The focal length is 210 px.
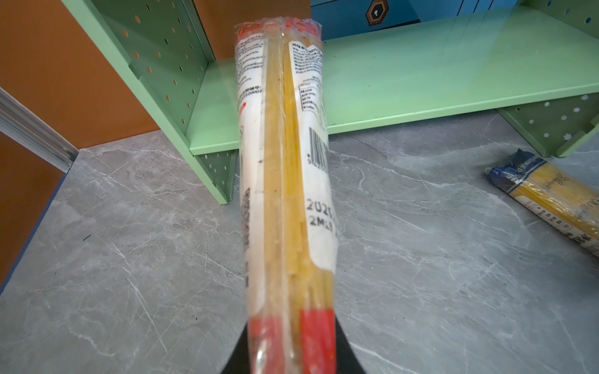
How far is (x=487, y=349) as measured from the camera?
0.21 metres

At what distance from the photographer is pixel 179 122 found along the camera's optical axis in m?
0.25

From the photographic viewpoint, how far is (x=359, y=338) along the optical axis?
0.740ft

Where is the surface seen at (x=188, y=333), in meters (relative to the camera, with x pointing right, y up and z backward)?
(-0.124, -0.168, -0.251)

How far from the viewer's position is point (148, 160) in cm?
43.3

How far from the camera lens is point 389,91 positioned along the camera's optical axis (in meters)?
0.25

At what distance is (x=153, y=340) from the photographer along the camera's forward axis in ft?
0.83

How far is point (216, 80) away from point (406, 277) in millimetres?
362

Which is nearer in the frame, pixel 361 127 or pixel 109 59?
pixel 109 59

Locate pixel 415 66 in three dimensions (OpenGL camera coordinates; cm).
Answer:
(15.7, 14.0, -26.7)

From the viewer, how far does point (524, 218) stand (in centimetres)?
26.9

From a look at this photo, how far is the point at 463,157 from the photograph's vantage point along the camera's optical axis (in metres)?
0.33

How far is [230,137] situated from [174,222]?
0.622 feet

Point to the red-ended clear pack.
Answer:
(284, 194)

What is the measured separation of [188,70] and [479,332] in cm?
44.6

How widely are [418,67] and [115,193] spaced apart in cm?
53.1

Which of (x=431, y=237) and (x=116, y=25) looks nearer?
(x=116, y=25)

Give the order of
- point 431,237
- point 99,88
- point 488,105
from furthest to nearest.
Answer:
point 99,88 > point 431,237 > point 488,105
